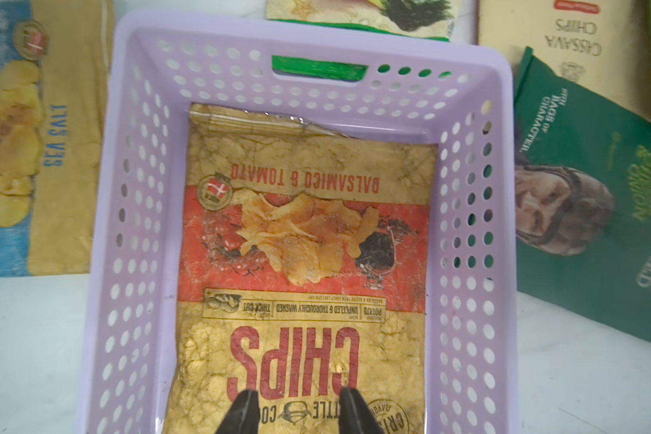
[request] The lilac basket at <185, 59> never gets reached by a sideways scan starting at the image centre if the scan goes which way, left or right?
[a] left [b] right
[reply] b
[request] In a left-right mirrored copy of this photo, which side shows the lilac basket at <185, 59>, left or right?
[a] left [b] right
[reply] b
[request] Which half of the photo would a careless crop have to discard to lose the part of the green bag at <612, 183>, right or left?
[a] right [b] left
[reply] a
